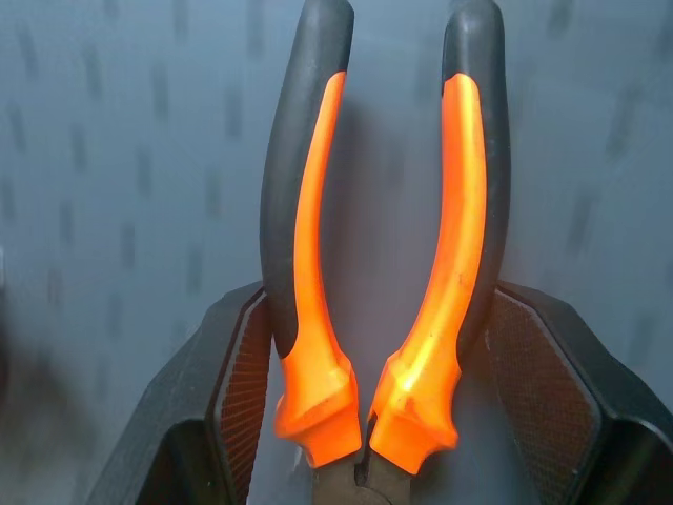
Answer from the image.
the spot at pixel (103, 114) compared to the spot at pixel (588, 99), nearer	The spot at pixel (588, 99)
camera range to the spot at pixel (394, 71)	109 mm
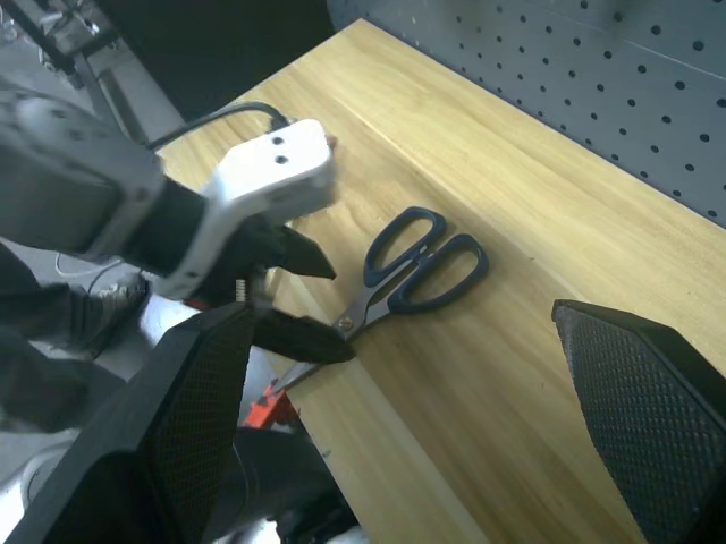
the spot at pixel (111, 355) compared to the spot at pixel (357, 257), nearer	The spot at pixel (357, 257)
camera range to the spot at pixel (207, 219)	206 mm
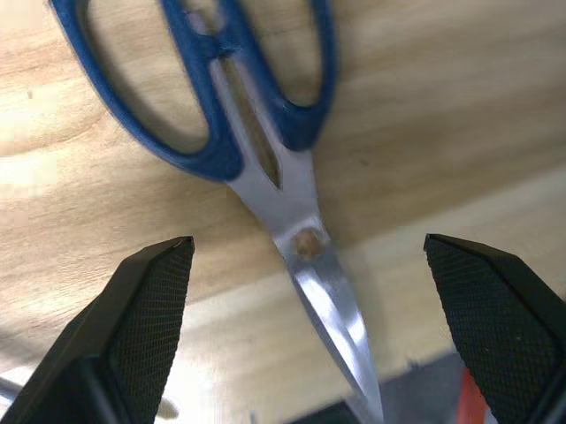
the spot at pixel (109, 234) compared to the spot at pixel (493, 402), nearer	The spot at pixel (493, 402)
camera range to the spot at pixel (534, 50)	140 mm
